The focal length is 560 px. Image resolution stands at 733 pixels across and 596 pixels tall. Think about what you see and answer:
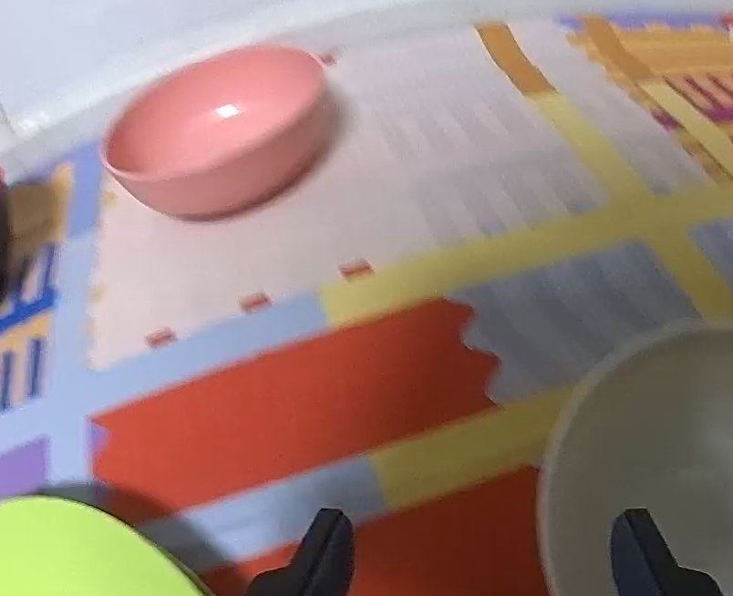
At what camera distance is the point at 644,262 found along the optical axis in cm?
24.1

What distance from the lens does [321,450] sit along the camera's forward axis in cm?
20.8

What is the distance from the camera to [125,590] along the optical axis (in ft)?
0.532

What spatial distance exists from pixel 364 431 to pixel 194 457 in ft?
0.234

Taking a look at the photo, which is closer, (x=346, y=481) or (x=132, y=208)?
(x=346, y=481)

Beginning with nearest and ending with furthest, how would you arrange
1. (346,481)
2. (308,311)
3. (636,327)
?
1. (346,481)
2. (636,327)
3. (308,311)

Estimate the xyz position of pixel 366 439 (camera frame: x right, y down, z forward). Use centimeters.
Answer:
(-0.1, 5.3, 20.7)

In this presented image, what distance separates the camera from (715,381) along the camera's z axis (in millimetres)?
163

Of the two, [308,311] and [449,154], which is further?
[449,154]

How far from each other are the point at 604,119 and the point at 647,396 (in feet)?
0.713

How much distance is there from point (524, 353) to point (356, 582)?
112 mm

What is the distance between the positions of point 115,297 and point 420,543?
204 millimetres

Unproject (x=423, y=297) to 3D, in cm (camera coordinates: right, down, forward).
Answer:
(2.5, 0.0, 24.6)

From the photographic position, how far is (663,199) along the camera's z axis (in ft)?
0.874

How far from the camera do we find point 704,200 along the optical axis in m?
0.263

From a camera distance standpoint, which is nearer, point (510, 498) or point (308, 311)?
point (510, 498)

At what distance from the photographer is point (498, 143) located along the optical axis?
0.309 m

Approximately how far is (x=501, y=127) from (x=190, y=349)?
215mm

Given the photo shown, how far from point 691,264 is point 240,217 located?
0.233 m

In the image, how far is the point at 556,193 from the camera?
0.909 ft

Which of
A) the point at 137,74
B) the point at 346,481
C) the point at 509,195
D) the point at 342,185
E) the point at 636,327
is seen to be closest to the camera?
the point at 346,481

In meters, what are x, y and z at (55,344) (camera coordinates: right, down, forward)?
(-0.170, 0.019, 0.270)

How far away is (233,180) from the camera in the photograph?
26.4 centimetres
